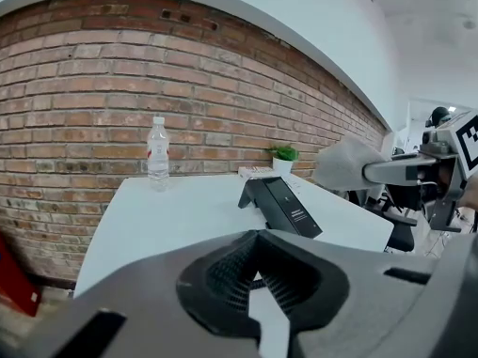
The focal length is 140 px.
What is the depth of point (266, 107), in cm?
66.9
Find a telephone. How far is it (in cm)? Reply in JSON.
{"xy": [281, 205], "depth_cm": 32.5}
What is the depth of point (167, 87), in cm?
43.2
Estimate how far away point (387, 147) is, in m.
2.110
